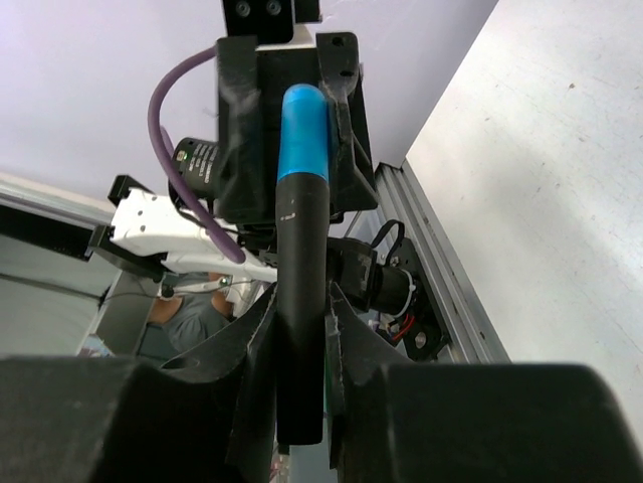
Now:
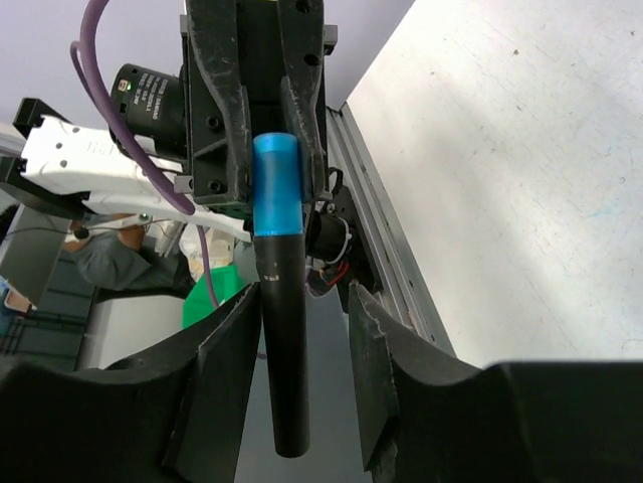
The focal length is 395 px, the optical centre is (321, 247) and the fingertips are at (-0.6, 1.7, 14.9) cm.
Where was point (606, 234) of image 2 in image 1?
out of view
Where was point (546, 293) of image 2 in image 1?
[638, 336]
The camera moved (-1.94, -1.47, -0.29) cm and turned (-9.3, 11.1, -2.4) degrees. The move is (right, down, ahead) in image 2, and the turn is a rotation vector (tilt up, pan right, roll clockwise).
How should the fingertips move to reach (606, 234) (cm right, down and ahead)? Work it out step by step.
In image 1: out of view, so can't triangulate
Depth by eye ≈ 28.4 cm
Right of the camera ≈ 20.8 cm
Down from the camera ≈ -0.9 cm
From the fingertips = (right, down, depth) - fingertips = (20.8, -0.9, 28.4) - (-0.6, 1.7, 14.9) = (21.4, -2.6, 13.5) cm
Would closing now pinch that exact spot? no
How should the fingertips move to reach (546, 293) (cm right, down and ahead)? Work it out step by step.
In image 1: (638, 336)
Lens distortion: too large to triangulate
Depth by eye ≈ 30.9 cm
Right of the camera ≈ 17.8 cm
Down from the camera ≈ 3.6 cm
From the fingertips = (right, down, depth) - fingertips = (17.8, 3.6, 30.9) - (-0.6, 1.7, 14.9) = (18.4, 1.9, 16.0) cm
Would closing now pinch that exact spot? no
